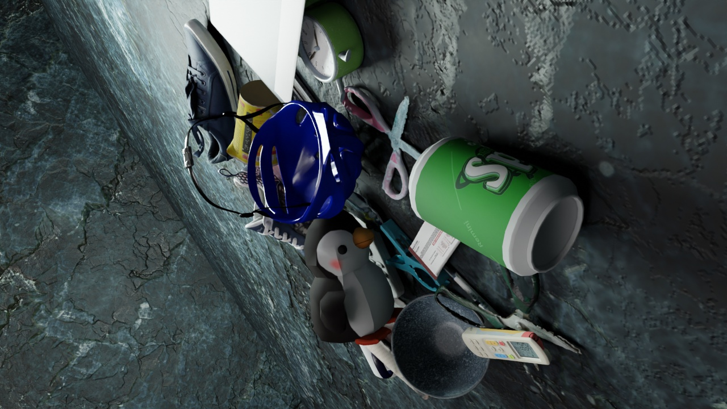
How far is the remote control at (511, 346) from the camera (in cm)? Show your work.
Edges: (463, 340), (546, 350)
True size across the view: about 9.7 cm
Apparent size = sqrt((546 - 463)^2 + (350 - 340)^2) = 84 px
Focal length: about 520 px
Distance = focal length * true size / apparent size = 520 * 9.7 / 84 = 60.0 cm
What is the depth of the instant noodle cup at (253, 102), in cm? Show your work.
Edges: (253, 80), (245, 163)
True size across the view: about 13.3 cm
Apparent size = sqrt((253 - 245)^2 + (163 - 80)^2) = 83 px
Distance = focal length * true size / apparent size = 520 * 13.3 / 83 = 83.3 cm
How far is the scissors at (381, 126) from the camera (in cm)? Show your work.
Edges: (350, 86), (403, 198)
True size across the view: about 14.9 cm
Apparent size = sqrt((403 - 350)^2 + (198 - 86)^2) = 124 px
Distance = focal length * true size / apparent size = 520 * 14.9 / 124 = 62.5 cm
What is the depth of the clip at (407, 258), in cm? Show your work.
Edges: (384, 222), (447, 285)
True size across the view: about 12.3 cm
Apparent size = sqrt((447 - 384)^2 + (285 - 222)^2) = 89 px
Distance = focal length * true size / apparent size = 520 * 12.3 / 89 = 71.9 cm
